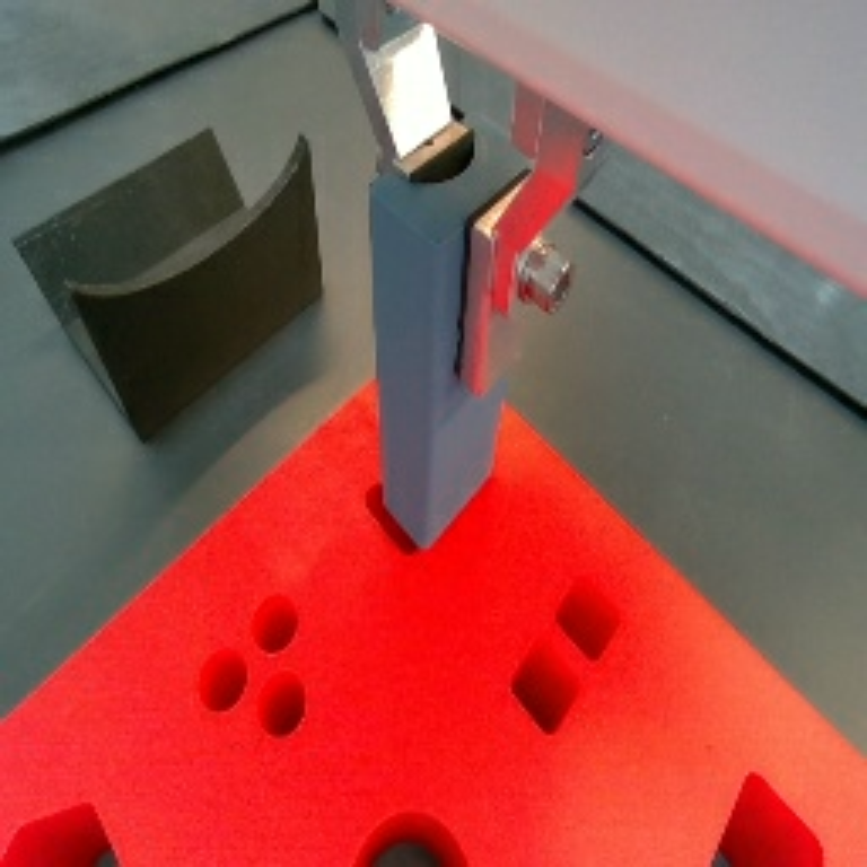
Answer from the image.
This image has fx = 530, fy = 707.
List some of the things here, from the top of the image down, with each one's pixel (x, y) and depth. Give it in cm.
1. black curved bracket: [164, 279], 23.2 cm
2. red board with holes: [309, 685], 16.5 cm

